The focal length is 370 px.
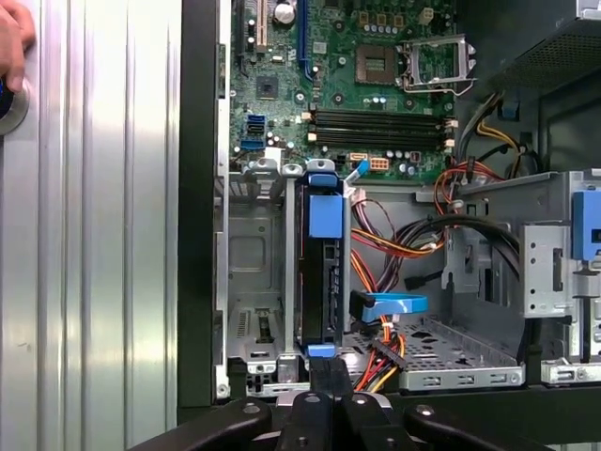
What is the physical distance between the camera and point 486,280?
395mm

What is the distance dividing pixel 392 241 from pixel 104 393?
12.53 inches

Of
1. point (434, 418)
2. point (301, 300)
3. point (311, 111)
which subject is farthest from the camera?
point (311, 111)

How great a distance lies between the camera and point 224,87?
8.34 inches

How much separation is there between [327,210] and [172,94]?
24.0cm

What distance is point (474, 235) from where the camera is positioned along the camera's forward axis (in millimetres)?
345

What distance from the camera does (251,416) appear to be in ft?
0.334

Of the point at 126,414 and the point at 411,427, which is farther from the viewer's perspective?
the point at 126,414

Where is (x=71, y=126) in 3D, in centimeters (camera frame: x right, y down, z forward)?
(-22.3, -10.2, 35.9)

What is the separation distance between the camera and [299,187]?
232 mm

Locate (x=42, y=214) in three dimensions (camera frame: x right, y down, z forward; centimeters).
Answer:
(-24.9, -1.5, 35.5)

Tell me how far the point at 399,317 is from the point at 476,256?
10.1cm

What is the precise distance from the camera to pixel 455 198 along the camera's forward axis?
14.62 inches

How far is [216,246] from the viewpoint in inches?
8.21

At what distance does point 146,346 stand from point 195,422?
30.5 cm

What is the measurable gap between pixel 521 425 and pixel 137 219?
13.99 inches

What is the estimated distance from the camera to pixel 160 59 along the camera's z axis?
1.213 ft

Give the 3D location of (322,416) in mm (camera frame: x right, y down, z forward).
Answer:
(6, 52, 104)

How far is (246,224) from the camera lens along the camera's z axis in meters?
0.375

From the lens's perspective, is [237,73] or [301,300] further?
[237,73]

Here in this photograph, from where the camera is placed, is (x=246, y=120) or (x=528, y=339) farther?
(x=246, y=120)

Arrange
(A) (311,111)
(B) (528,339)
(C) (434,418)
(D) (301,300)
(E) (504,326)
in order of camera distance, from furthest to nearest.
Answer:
(A) (311,111), (E) (504,326), (B) (528,339), (D) (301,300), (C) (434,418)
